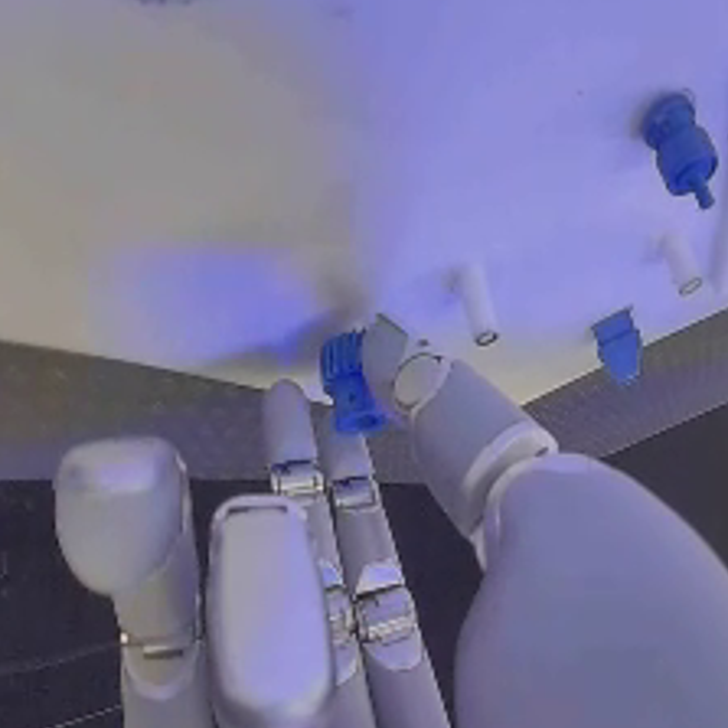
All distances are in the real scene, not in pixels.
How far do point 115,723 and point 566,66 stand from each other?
694 mm

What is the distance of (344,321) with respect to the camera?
0.140 meters

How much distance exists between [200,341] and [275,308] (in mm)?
24

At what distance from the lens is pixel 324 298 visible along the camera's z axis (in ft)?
0.421

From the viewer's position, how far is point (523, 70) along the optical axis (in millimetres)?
78

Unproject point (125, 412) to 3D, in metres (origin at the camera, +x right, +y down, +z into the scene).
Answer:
(-0.086, 0.010, 0.150)

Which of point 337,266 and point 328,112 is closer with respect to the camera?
point 328,112

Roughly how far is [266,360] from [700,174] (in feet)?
0.427

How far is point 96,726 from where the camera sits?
46.1 cm

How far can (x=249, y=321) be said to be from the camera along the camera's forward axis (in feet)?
0.420

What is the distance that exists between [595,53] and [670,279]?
0.121 metres

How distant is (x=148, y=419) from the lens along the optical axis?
0.158 m

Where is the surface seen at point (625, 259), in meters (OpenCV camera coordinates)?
(0.092, -0.035, 0.142)

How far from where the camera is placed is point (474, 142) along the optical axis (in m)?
0.092

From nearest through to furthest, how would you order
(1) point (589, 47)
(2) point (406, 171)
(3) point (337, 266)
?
(1) point (589, 47) → (2) point (406, 171) → (3) point (337, 266)

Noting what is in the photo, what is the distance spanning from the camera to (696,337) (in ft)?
0.755

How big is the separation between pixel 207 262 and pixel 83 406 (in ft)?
0.233

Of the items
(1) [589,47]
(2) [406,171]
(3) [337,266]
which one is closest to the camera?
(1) [589,47]

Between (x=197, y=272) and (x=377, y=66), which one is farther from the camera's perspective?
(x=197, y=272)

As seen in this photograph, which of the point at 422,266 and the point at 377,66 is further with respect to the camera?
the point at 422,266

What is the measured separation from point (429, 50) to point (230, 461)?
0.183 meters

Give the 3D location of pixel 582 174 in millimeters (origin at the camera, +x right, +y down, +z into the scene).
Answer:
(53, -42, 104)

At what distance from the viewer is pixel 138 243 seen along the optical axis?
92 millimetres
